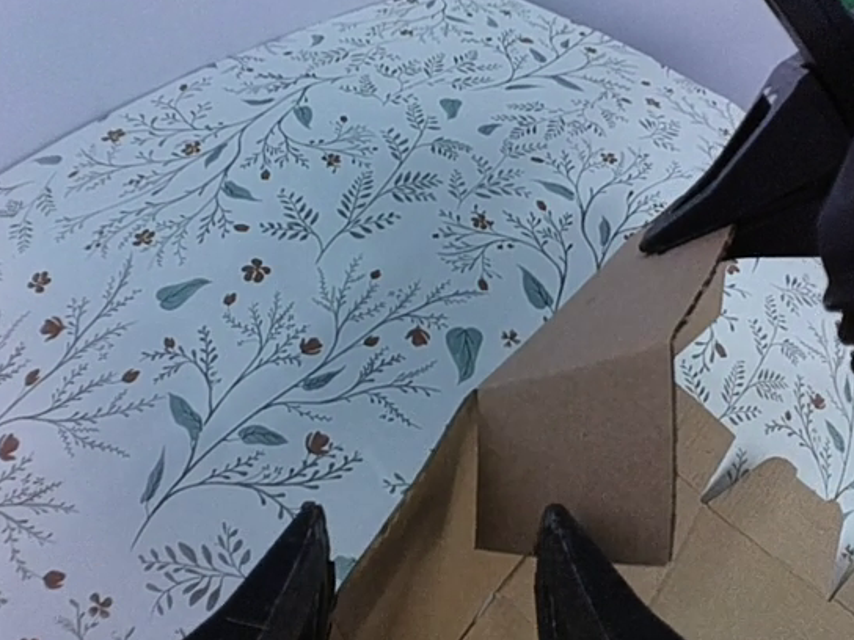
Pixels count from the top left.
range to the floral cloth at (x=223, y=312) from gripper tips (mm): 214
the paper box at (x=580, y=425) lateral displacement from the gripper axis (mm): right 30
EE-frame vertical error the paper box at (x=580, y=425) (mm): up 11
the paper box at (x=580, y=425) ahead of fingertips along the gripper's axis (mm): 18
